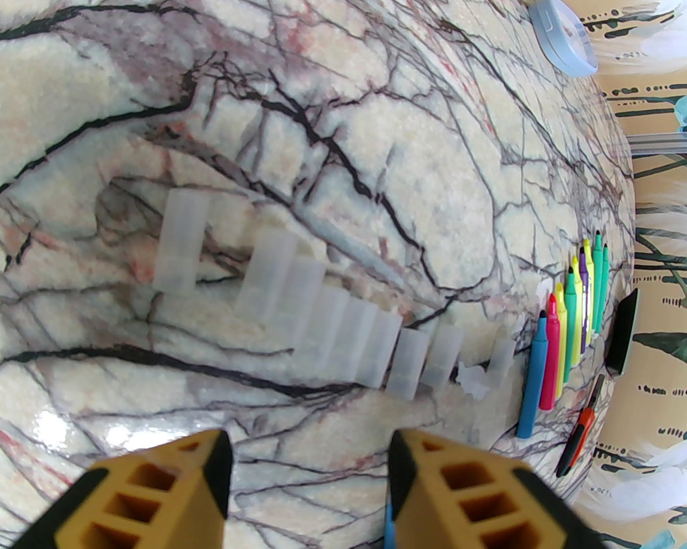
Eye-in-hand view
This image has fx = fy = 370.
What's the camera's distance to point (170, 145)? around 120 mm
Let me know the depth of the bare markers at (564, 334). around 292 mm
distance from camera to point (329, 232)? around 160 mm
More than 100 mm between the camera and the loose caps at (345, 330)? yes
What's the depth to point (420, 321)? around 196 mm
Is the distance from the camera to point (69, 13) smaller than the distance from the camera to point (552, 443)? yes
Depth estimate for point (185, 299), please. around 128 mm
